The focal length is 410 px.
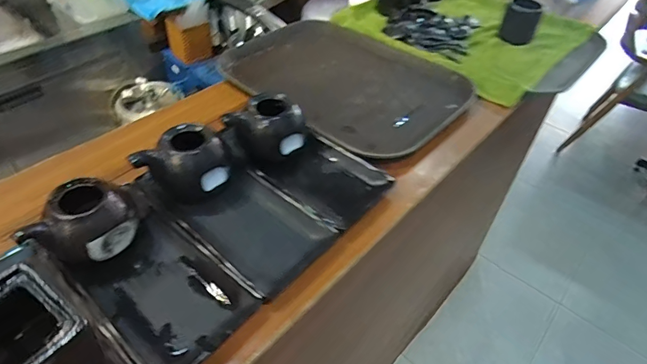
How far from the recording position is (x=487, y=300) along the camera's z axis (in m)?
1.72

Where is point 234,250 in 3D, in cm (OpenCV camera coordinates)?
(-8.4, 6.4, 38.5)

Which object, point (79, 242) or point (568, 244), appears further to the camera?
point (568, 244)

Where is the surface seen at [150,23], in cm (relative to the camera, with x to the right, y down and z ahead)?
(-66.9, -60.9, 157.5)

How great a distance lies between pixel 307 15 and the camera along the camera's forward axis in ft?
3.41

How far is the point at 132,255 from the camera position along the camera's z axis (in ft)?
1.23

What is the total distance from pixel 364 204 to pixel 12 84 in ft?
5.78

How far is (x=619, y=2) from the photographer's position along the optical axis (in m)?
0.99

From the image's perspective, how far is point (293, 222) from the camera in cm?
40.9

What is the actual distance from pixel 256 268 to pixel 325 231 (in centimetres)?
7.6

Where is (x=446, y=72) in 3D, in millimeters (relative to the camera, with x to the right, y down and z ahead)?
(188, -166, 621)

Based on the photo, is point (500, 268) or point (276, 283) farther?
point (500, 268)

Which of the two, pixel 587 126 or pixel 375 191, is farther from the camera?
pixel 587 126

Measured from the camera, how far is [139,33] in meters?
1.59

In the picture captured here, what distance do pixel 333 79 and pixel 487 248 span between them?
1442 millimetres

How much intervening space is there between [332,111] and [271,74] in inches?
4.73

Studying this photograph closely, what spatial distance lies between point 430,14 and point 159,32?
1224mm

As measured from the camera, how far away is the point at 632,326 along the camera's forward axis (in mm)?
1673

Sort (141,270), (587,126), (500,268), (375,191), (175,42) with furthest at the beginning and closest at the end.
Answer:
(587,126) > (500,268) > (175,42) > (375,191) > (141,270)

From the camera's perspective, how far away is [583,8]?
40.48 inches

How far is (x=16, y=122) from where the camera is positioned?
54.20 inches

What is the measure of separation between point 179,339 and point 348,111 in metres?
0.36

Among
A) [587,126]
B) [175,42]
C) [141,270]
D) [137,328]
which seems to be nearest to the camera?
[137,328]
